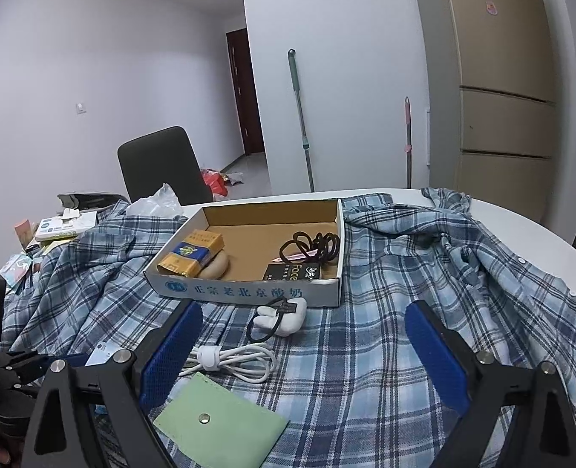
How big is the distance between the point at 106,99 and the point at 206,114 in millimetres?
1686

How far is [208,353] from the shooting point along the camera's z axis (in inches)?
7.99

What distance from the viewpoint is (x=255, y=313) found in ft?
0.894

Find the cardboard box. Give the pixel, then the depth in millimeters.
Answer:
[251,289], 267 millimeters

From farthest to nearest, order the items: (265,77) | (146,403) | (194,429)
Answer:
(265,77)
(194,429)
(146,403)

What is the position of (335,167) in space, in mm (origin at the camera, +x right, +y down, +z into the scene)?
(272, -379, 1448)

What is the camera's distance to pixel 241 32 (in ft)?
10.541

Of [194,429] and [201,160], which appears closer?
[194,429]

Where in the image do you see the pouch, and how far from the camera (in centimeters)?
(219, 423), 16.0 centimeters

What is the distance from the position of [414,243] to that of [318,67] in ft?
4.059

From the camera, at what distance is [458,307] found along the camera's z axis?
0.220 metres

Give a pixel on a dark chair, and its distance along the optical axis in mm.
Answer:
(158, 165), 1053 mm

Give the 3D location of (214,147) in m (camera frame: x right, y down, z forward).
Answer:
(-1.017, -1.168, 3.344)

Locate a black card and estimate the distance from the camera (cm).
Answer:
(294, 271), 29.0 cm

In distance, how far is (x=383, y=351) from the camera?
7.83 inches

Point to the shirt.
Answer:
(367, 348)

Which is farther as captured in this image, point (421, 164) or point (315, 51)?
point (421, 164)

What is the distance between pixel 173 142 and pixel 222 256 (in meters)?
0.932

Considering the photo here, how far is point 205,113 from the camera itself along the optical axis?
306.5 centimetres

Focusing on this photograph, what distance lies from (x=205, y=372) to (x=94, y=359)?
4.96 inches

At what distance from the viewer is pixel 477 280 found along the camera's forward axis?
0.217m

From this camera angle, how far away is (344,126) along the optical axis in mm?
1323
